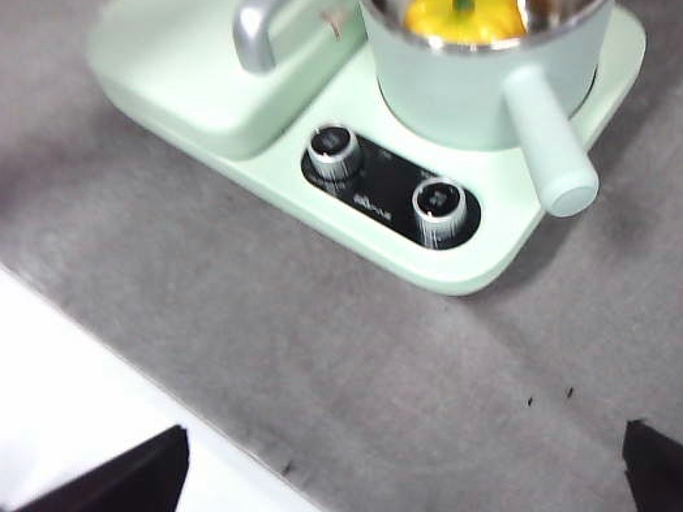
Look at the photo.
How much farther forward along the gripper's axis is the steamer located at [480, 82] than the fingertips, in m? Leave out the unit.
0.254
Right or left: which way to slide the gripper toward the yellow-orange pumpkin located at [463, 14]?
right
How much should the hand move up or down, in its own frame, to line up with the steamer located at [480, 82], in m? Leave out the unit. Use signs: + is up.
0.067
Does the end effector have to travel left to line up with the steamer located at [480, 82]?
No
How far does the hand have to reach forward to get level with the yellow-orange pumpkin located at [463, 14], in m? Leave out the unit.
0.309
